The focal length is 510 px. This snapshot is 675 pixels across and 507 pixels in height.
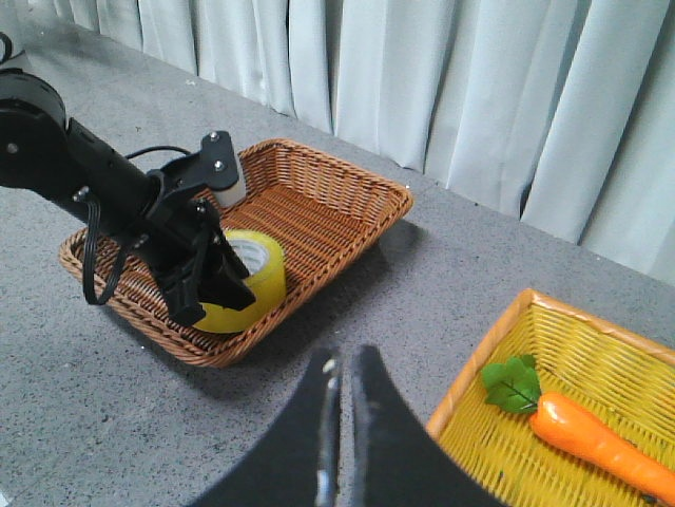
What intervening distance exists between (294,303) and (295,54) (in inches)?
19.06

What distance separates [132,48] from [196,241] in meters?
0.908

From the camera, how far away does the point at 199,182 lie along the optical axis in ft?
1.221

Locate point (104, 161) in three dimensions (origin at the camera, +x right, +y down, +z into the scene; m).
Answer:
(-0.159, -0.054, 0.348)

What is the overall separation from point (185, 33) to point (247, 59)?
0.172m

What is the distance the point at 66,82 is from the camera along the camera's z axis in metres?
0.973

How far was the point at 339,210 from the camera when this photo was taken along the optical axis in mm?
673

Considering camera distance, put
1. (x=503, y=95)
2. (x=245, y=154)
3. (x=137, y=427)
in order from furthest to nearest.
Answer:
(x=245, y=154) > (x=503, y=95) > (x=137, y=427)

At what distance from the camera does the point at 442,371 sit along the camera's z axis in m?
0.500

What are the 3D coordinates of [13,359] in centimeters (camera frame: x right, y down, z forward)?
(-31.0, 11.0, 49.1)

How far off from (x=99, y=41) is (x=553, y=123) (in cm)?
99.8

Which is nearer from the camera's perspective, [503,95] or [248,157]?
[503,95]

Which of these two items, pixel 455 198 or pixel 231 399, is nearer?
pixel 231 399

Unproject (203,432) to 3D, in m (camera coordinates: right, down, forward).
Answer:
(-0.118, 0.161, 0.442)

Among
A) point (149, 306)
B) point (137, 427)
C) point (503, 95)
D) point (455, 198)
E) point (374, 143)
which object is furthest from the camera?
point (374, 143)

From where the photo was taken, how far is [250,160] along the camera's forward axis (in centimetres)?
67.7

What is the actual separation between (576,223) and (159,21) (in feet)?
2.769

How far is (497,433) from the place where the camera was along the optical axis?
438mm

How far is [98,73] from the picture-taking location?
1013 millimetres

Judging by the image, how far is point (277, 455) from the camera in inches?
2.86

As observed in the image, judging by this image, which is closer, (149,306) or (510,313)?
(510,313)

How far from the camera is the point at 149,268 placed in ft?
1.352

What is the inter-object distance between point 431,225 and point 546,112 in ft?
0.628
